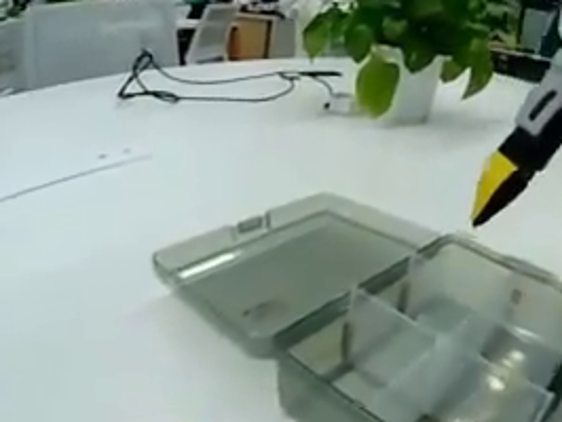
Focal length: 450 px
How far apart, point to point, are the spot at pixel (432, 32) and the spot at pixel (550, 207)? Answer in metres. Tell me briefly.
Somewhere around 0.342 m.
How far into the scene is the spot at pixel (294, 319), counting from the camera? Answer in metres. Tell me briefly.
About 0.230 m from the camera.
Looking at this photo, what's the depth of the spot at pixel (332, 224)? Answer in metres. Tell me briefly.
Around 0.336 m.
